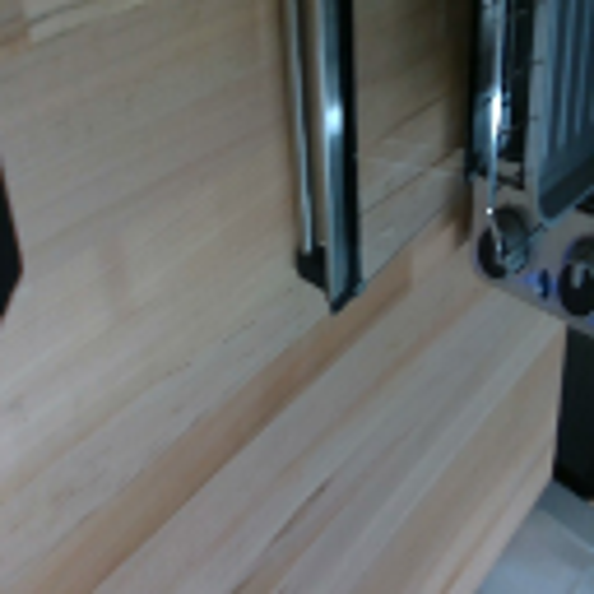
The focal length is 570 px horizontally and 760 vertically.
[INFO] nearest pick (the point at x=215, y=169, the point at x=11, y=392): the point at x=11, y=392
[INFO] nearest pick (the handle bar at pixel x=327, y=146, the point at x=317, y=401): the handle bar at pixel x=327, y=146
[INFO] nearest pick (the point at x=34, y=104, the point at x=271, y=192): the point at x=34, y=104
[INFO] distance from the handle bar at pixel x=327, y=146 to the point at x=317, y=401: 16.6cm
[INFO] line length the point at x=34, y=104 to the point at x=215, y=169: 9.9cm
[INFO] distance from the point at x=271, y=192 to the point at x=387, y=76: 11.1cm
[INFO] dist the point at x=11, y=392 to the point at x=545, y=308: 37.9cm
